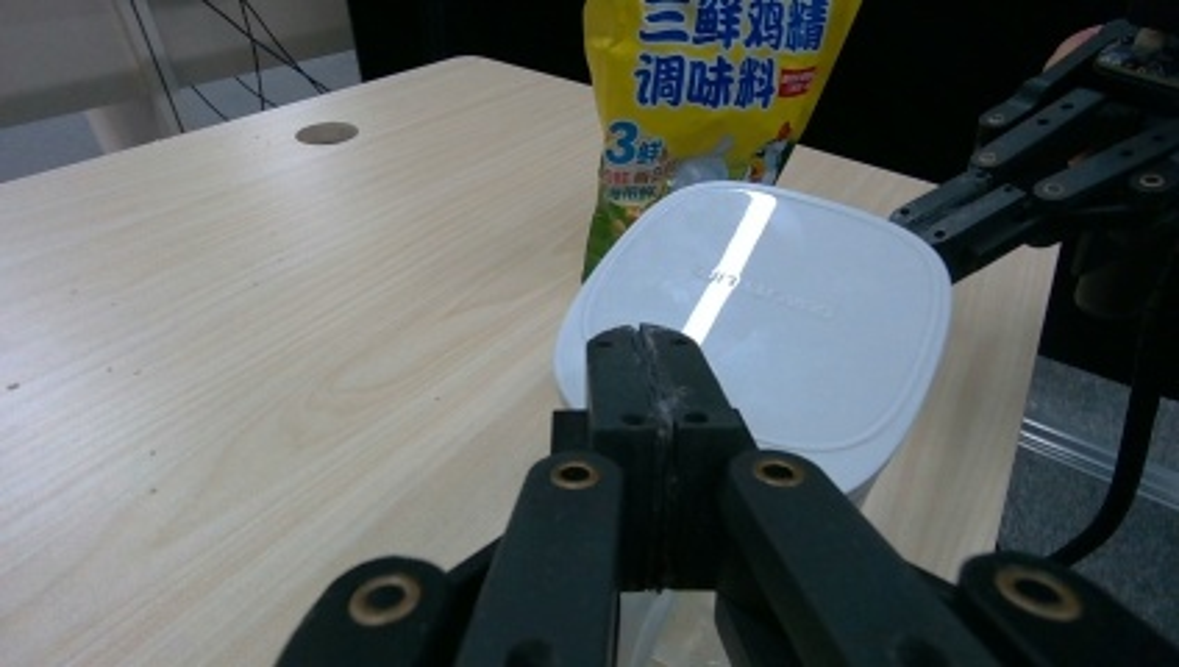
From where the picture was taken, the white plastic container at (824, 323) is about 14.3 centimeters away.
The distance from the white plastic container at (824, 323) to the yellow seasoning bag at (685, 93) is 16.1 centimeters.
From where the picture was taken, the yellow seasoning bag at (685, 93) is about 26.6 centimeters away.
